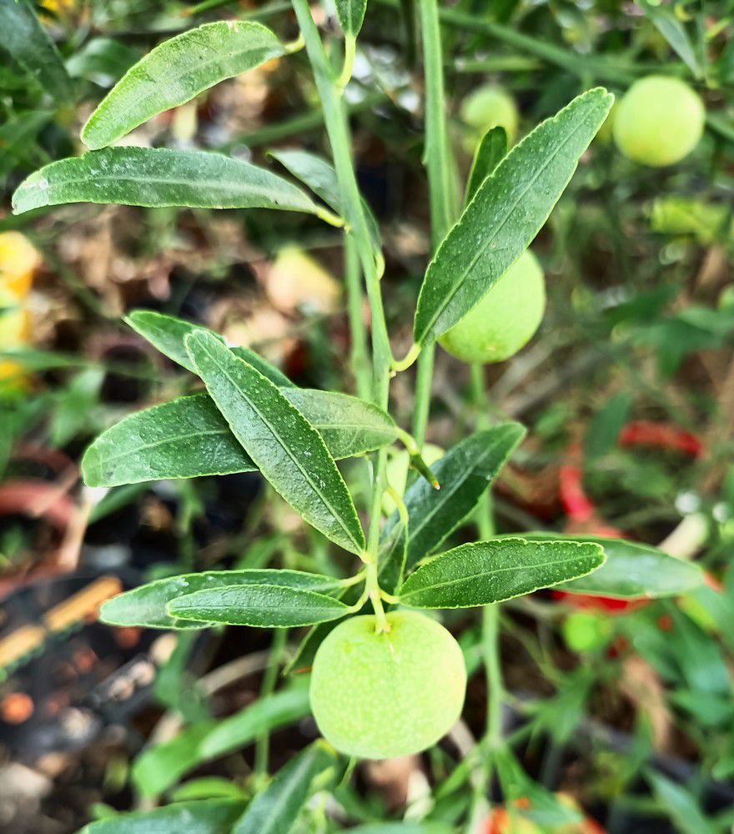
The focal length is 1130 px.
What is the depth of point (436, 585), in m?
0.22
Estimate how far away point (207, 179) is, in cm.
22.8
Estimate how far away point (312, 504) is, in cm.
21.9
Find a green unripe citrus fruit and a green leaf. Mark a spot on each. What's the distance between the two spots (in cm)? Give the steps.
Green unripe citrus fruit: pixel (387, 685), depth: about 21.8 cm
Green leaf: pixel (214, 440), depth: about 21.5 cm
Gap in the image plane: about 5.8 cm
Depth gap = 21.8 - 21.5 = 0.3 cm
Total distance = sqrt(gap in the image plane^2 + depth gap^2) = sqrt(5.8^2 + 0.3^2) = 5.8 cm
